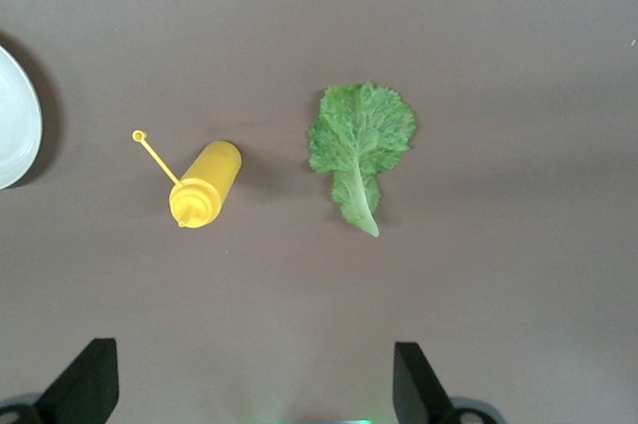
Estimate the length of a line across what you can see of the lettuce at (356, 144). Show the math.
Physical span ≈ 14.0 cm
Endpoints: (336, 202), (378, 85)
Span in the image = √((378 - 336)² + (202 - 85)²) = 124 px
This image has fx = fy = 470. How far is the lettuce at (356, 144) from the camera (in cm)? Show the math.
Distance from the camera = focal length · physical span / span in the image = 470 · 14.0 / 124 = 53.1 cm
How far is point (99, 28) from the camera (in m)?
0.52
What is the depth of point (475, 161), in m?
0.55
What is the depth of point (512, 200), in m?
0.56
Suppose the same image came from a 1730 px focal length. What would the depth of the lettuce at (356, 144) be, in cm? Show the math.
Distance from the camera = focal length · physical span / span in the image = 1730 · 14.0 / 124 = 195.3 cm
